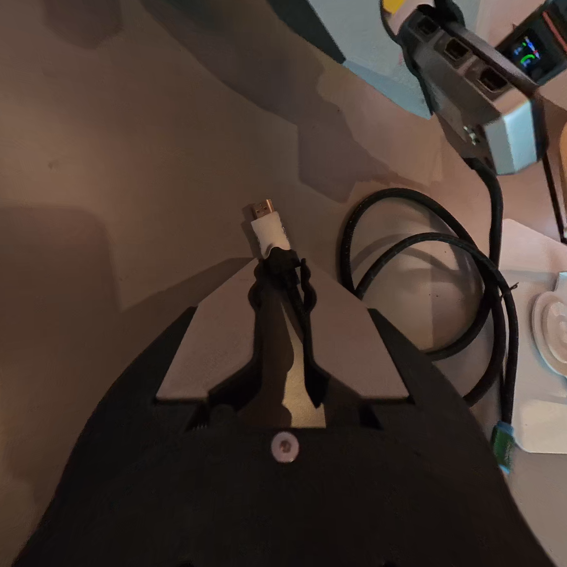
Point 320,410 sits 153 mm from the camera.
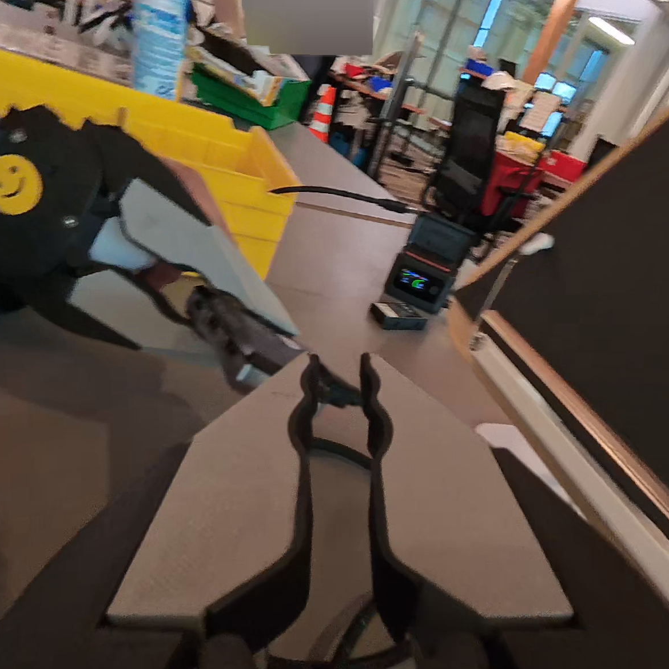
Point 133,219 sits 228 mm from the camera.
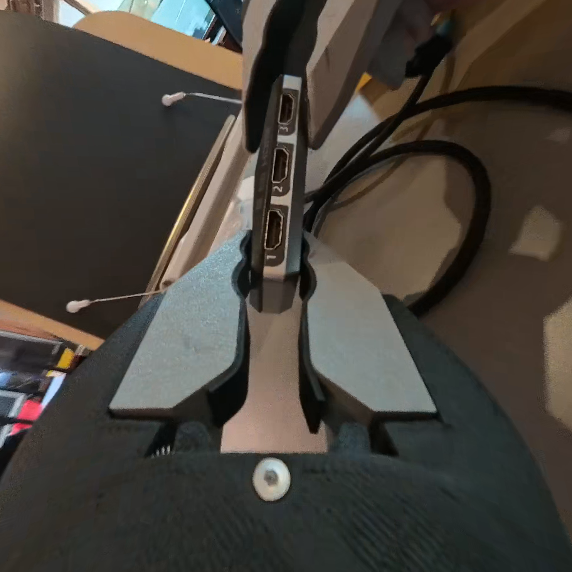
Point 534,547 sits 51 mm from the camera.
